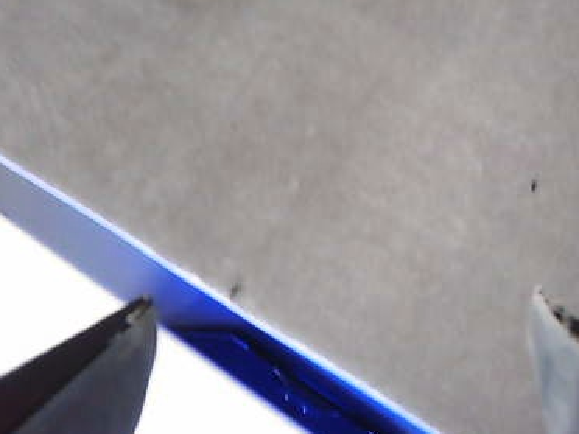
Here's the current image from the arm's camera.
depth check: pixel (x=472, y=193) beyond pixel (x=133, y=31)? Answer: no
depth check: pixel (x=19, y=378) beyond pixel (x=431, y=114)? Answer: no
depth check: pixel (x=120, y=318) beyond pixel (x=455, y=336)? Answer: no
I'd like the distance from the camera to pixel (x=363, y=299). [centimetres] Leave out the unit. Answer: 34.9
